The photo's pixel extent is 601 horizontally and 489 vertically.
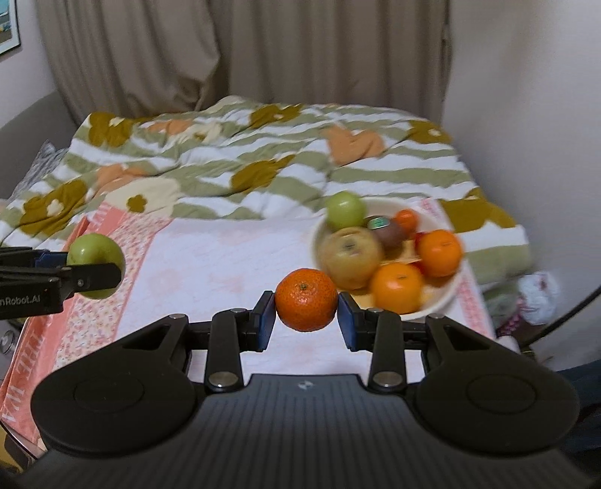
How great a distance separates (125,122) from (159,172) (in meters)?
0.338

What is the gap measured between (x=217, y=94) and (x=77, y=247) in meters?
1.363

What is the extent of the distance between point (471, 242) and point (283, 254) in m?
0.401

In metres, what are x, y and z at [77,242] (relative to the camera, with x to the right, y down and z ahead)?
(-0.170, 0.008, 0.160)

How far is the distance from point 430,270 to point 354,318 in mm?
241

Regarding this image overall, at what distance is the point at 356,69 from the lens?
1.217m

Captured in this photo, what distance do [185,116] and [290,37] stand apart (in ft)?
2.078

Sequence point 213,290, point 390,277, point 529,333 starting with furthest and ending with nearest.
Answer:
point 529,333, point 213,290, point 390,277

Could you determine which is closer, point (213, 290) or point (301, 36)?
point (213, 290)

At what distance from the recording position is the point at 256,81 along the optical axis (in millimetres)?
1275

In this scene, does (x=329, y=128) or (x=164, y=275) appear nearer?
(x=164, y=275)

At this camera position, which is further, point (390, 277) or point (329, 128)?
point (329, 128)

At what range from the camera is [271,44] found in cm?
113.8

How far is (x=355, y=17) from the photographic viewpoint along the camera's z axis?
1.011m

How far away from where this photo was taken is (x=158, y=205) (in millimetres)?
748

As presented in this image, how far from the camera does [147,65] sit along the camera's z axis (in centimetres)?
104.0

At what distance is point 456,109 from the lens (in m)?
1.058

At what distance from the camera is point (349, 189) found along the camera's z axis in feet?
2.611

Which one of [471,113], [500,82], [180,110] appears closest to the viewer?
[500,82]

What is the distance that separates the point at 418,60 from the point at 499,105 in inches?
22.94

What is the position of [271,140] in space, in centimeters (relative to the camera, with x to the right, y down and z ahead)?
(-11.7, -32.8, 97.1)

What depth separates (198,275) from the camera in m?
0.361

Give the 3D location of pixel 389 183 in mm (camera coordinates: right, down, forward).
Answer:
(253, -142, 797)
